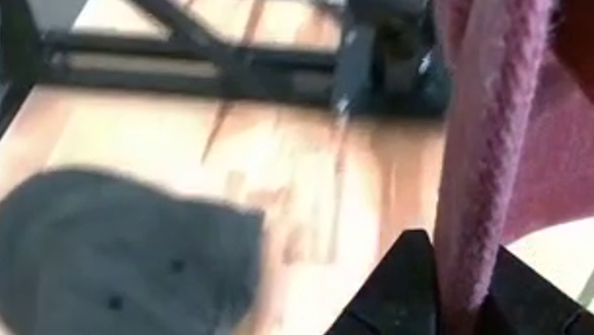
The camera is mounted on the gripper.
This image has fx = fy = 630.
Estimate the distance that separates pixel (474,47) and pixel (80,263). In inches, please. Approximately 16.7 inches
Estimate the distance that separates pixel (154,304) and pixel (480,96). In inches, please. Approximately 15.9 inches
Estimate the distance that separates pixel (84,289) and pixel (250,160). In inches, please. Approximately 7.8 inches
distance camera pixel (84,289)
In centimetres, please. Approximately 43.9 centimetres
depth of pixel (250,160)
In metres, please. Approximately 0.589 metres
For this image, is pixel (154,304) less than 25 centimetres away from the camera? No
